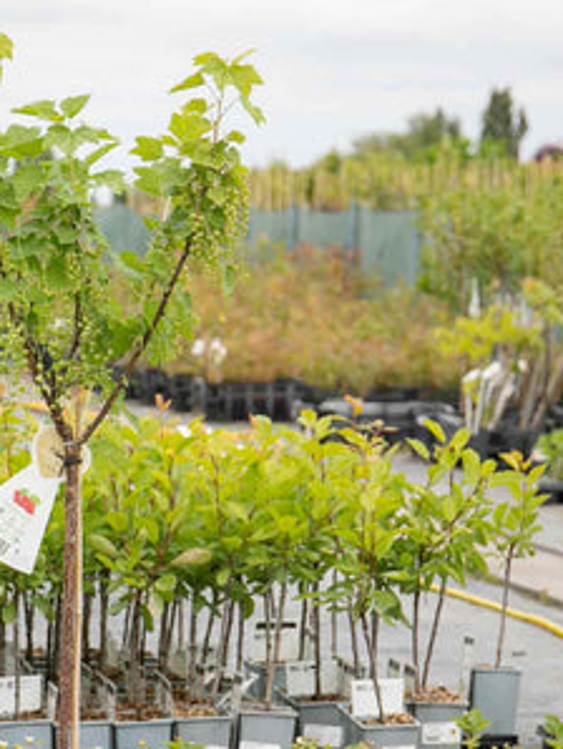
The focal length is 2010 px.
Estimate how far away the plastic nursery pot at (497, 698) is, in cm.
753.1
